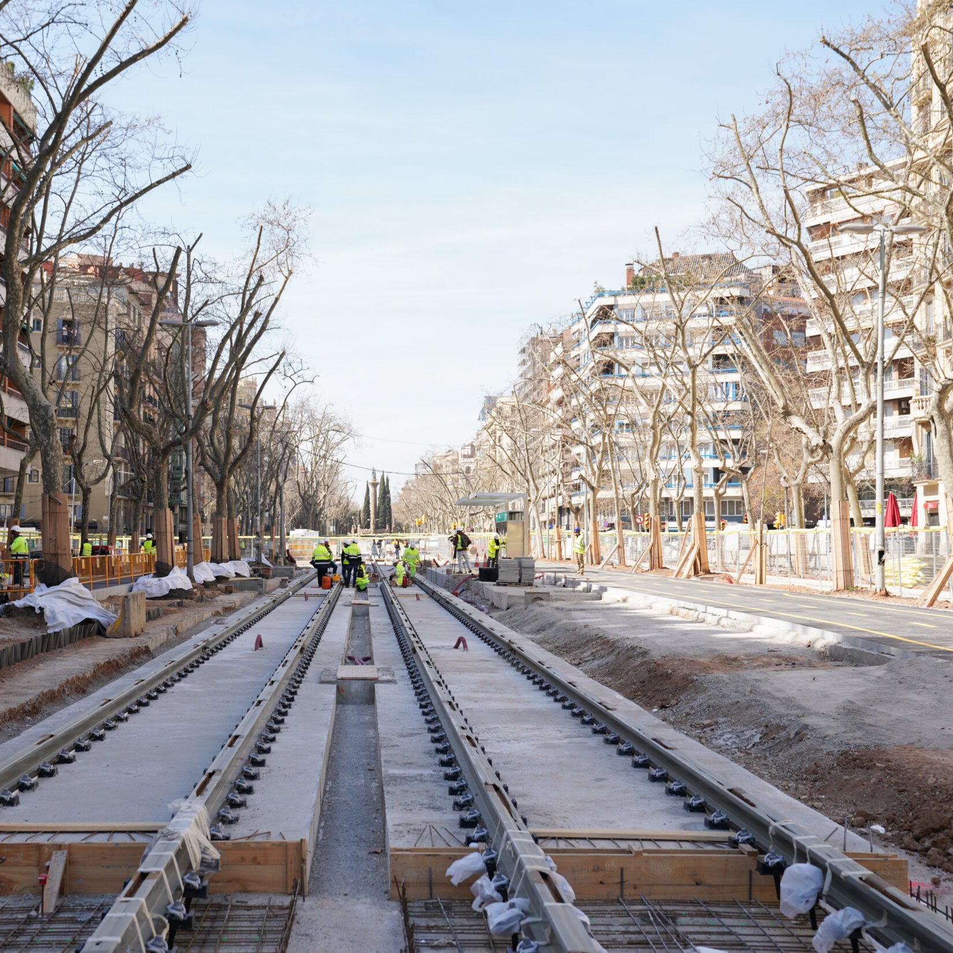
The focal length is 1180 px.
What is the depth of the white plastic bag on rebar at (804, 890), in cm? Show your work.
Edge pixels: (795, 863), (795, 917)
True size ≈ 25.4 cm
Size in the image = 917 - 863 = 54 px
Depth = focal length · true size / size in the image = 1180 · 25.4 / 54 = 555.0 cm
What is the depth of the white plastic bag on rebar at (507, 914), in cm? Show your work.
Edge pixels: (485, 908), (528, 908)
True size ≈ 18.8 cm
Size in the image = 528 - 485 = 43 px
Depth = focal length · true size / size in the image = 1180 · 18.8 / 43 = 515.9 cm
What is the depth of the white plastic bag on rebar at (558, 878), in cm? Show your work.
Edge pixels: (546, 854), (573, 902)
True size ≈ 23.8 cm
Size in the image = √((573 - 546)² + (902 - 854)²) = 55 px
Depth = focal length · true size / size in the image = 1180 · 23.8 / 55 = 510.6 cm
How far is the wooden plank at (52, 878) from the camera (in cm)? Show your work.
Edge pixels: (60, 850), (46, 914)
True size ≈ 32.6 cm
Size in the image = √((60 - 46)² + (914 - 850)²) = 66 px
Depth = focal length · true size / size in the image = 1180 · 32.6 / 66 = 582.8 cm
